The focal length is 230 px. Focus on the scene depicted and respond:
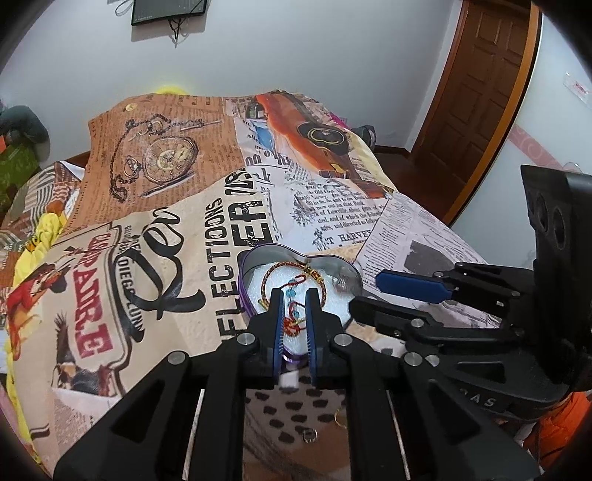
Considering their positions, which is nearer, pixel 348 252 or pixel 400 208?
pixel 348 252

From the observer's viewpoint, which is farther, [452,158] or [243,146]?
[452,158]

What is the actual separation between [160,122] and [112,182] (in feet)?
0.599

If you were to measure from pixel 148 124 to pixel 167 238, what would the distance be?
0.365 meters

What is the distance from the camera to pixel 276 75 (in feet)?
3.684

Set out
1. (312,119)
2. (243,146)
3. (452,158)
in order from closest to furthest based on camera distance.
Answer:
(243,146) → (312,119) → (452,158)

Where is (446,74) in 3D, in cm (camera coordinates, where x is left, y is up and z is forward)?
(-129.5, 141.5, 124.9)

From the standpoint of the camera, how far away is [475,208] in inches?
36.74

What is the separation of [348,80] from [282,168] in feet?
4.521

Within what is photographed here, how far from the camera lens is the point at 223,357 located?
69mm

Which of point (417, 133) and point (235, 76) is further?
point (417, 133)

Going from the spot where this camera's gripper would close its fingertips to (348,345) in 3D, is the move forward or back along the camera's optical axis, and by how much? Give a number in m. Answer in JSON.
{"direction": "back", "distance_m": 0.056}

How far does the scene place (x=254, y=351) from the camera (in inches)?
2.96

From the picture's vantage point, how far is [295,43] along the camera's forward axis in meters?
0.977

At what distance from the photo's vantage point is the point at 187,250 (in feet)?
0.697

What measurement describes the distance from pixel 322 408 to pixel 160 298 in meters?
0.159

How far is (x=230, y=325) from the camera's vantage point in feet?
0.533

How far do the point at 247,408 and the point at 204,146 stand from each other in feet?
1.516

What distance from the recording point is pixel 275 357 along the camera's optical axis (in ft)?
0.241

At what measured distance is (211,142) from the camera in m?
0.427

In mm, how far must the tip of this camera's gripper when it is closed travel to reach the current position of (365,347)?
63

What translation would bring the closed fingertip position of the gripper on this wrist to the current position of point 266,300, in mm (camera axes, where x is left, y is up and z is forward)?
(23, -11, 34)

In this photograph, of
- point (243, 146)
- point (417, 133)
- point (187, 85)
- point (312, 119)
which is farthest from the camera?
point (417, 133)

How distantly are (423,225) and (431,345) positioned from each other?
0.838 feet

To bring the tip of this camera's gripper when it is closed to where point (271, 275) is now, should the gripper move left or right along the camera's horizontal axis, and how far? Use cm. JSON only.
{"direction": "left", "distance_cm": 2.1}

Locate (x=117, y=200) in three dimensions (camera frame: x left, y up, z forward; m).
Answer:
(0.352, 0.075, 0.342)

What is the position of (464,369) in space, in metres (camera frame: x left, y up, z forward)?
(-0.072, -0.056, 0.066)
